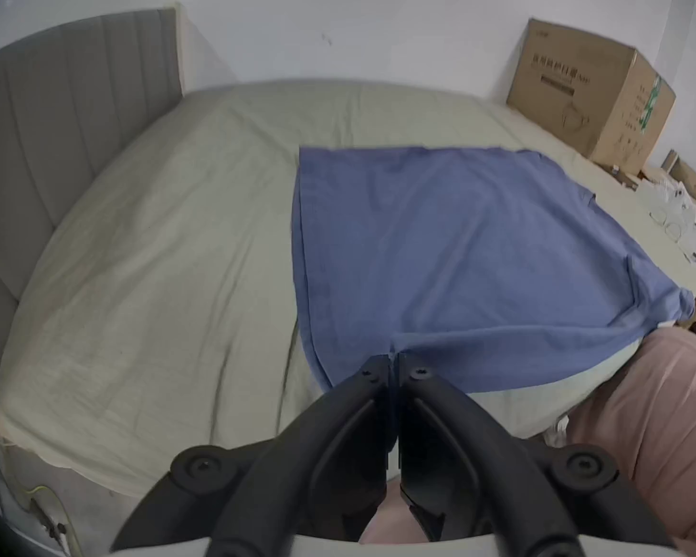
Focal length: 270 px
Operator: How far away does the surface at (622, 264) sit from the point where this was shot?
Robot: Around 0.288 metres
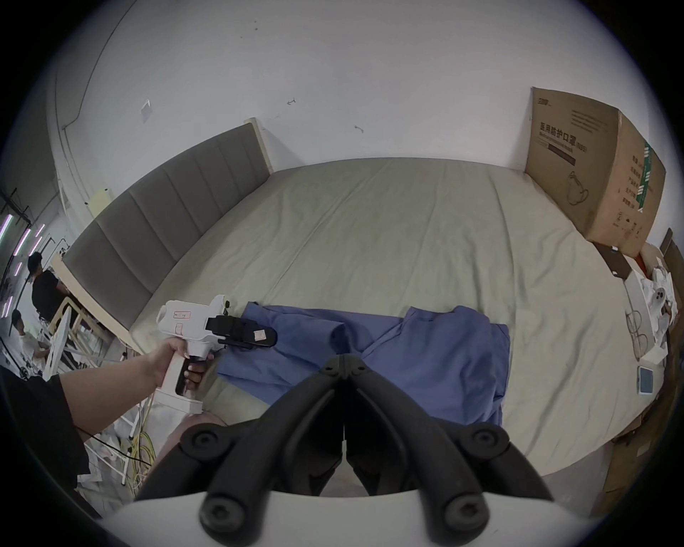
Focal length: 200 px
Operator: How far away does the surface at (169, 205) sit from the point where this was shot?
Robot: Around 0.549 metres
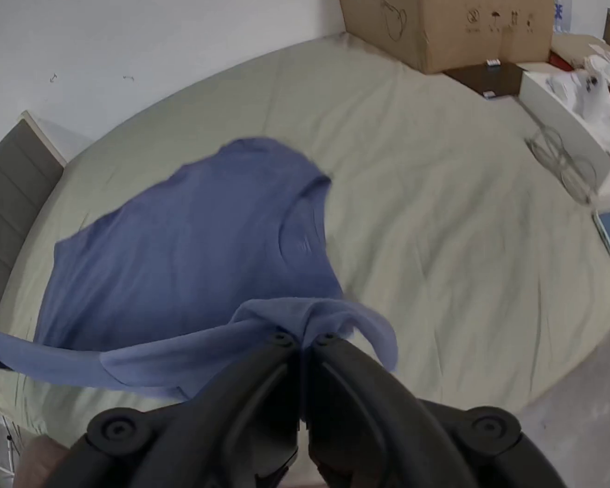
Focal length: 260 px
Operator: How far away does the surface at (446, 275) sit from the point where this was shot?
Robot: Around 0.257 metres
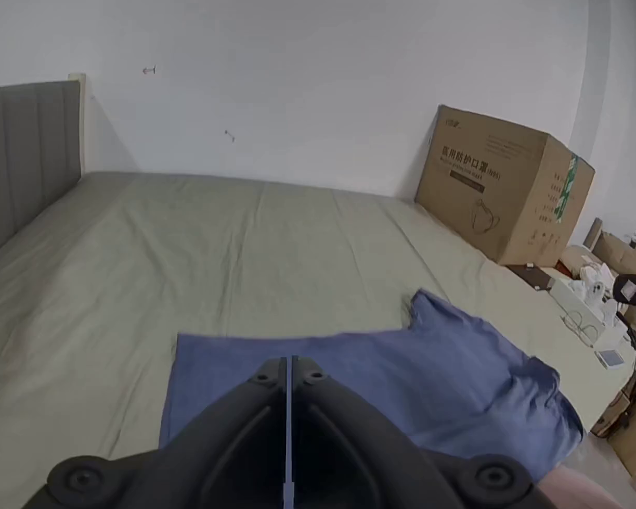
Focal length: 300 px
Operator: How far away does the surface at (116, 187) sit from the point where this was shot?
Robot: Around 0.806 metres
